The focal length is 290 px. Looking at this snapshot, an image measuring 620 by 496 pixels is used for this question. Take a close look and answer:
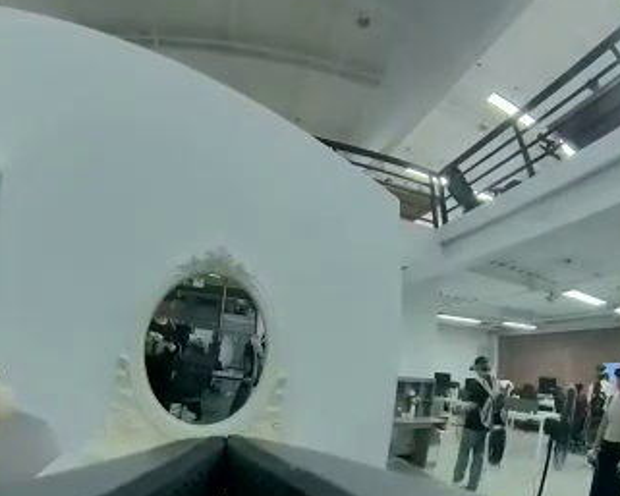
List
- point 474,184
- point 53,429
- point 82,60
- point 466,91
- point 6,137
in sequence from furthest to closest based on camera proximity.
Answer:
point 466,91 → point 474,184 → point 82,60 → point 6,137 → point 53,429

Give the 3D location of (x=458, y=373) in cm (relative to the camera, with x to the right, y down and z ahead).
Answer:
(296.8, 227.5, 529.8)

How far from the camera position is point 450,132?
5757mm

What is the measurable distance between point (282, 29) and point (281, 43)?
0.250 m

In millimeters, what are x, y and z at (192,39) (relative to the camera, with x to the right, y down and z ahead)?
(-1739, -3609, 4246)

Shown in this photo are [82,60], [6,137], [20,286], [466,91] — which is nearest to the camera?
[20,286]

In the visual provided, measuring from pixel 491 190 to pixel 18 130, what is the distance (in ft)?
14.052

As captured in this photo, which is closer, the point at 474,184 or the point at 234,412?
the point at 234,412

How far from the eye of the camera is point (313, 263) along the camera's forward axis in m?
1.218

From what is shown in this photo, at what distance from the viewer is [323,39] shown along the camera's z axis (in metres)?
4.473

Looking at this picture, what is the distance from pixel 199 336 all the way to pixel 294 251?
50.6 centimetres

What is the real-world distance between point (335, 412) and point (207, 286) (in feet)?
2.341

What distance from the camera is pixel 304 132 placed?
142.5 centimetres

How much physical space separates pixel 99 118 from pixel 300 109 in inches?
203.72

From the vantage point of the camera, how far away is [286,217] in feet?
4.054

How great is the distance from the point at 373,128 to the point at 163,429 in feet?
19.433

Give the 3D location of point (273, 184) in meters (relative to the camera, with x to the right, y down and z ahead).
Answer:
(-0.151, -0.277, 1.264)

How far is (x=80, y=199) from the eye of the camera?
3.111ft

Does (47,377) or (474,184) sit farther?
(474,184)

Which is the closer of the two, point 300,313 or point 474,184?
point 300,313

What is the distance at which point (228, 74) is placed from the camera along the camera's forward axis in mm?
4922

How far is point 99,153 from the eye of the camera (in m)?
1.034

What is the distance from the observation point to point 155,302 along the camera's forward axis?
3.073 feet
